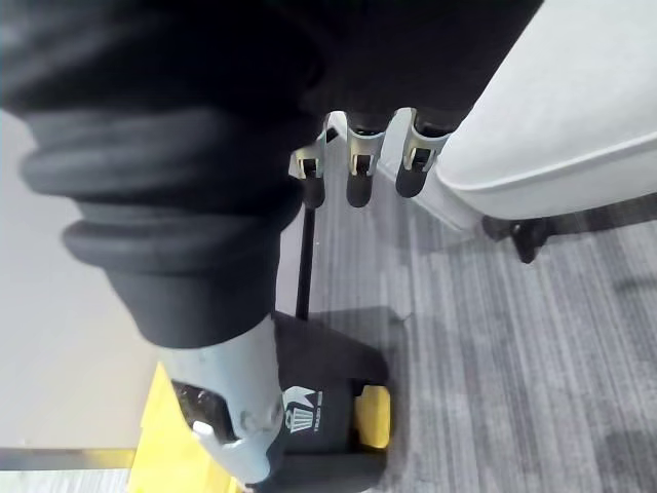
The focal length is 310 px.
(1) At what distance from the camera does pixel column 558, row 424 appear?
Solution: 0.500m
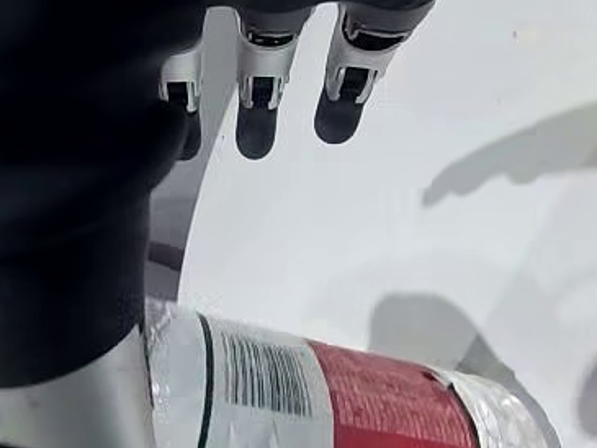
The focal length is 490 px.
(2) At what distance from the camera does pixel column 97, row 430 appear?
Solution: 0.065m
